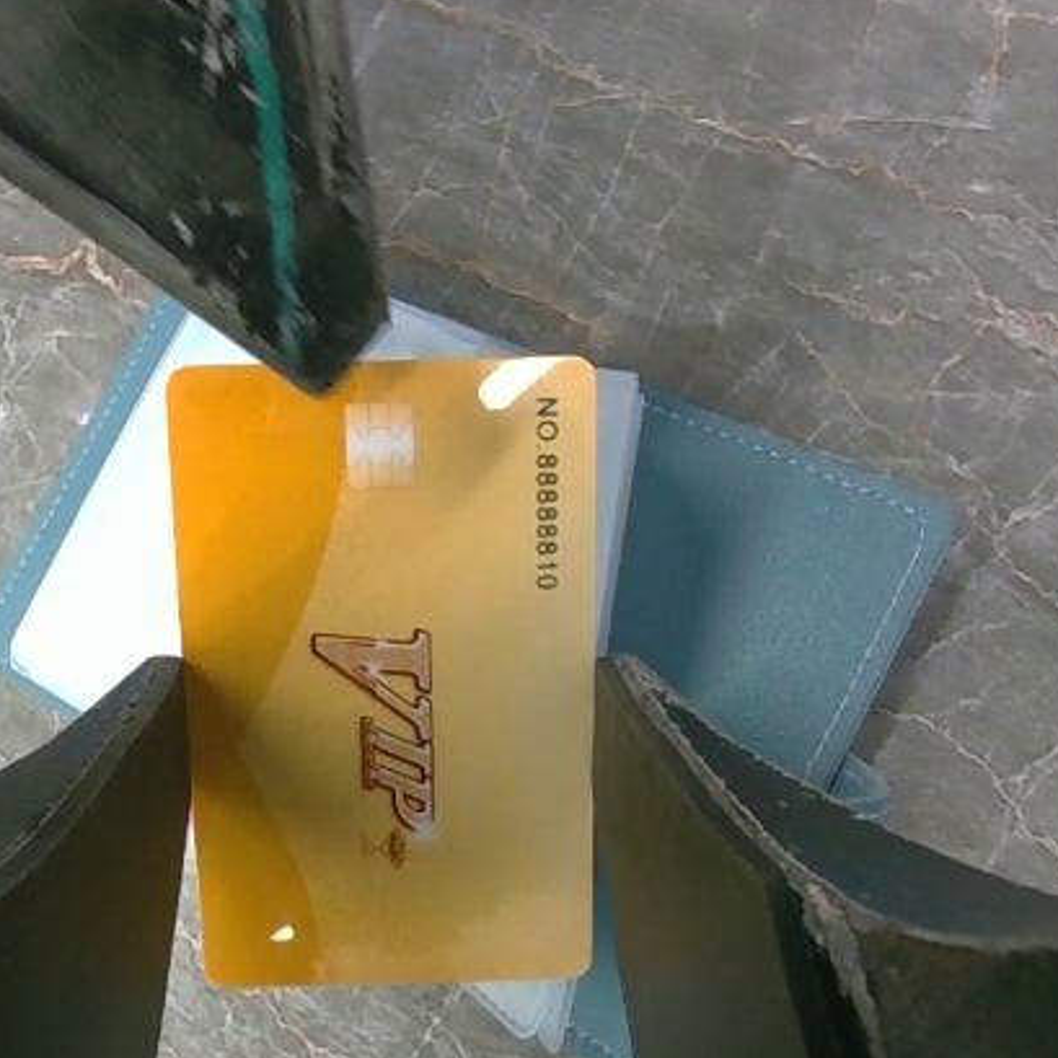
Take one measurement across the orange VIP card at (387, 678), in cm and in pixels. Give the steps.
Actual size ~ 8.4 cm
Endpoints: (380, 364), (395, 982)
Size in the image = sqrt((395 - 380)**2 + (982 - 364)**2) = 618 px
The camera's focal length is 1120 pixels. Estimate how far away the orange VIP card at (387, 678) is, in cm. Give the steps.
Depth = focal length * actual size / size in the image = 1120 * 8.4 / 618 = 15.2 cm
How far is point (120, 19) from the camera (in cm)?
9.9
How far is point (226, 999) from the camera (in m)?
0.204
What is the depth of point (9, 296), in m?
0.248
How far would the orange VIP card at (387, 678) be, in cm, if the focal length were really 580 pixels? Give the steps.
Depth = focal length * actual size / size in the image = 580 * 8.4 / 618 = 7.9 cm
